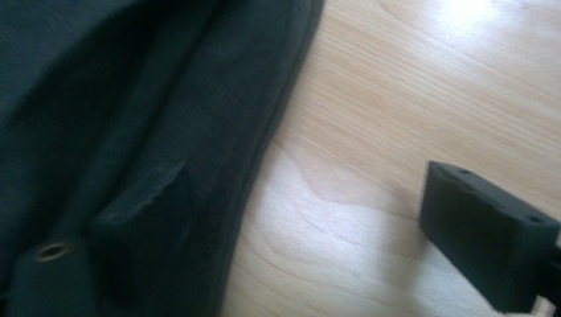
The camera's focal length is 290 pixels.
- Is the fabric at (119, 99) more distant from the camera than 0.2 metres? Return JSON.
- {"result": false}
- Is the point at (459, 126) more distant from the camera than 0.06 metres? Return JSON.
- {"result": true}
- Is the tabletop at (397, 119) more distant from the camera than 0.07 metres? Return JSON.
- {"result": true}
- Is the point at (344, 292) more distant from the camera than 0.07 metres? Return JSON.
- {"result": true}
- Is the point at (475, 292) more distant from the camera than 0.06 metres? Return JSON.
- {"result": true}
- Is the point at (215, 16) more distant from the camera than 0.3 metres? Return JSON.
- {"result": false}
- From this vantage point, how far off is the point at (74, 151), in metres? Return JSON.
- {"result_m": 0.097}
